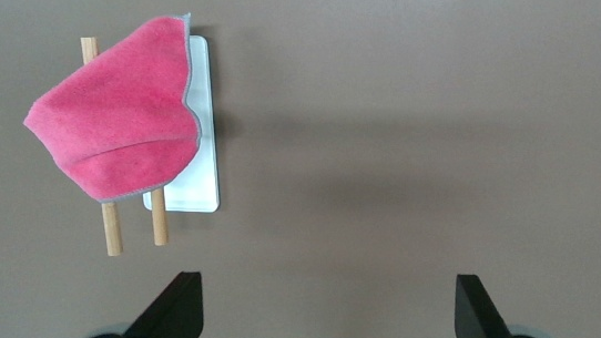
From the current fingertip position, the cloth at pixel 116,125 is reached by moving 234 millimeters left, 33 millimeters up and 270 millimeters forward.
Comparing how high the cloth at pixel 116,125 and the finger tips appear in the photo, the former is higher.
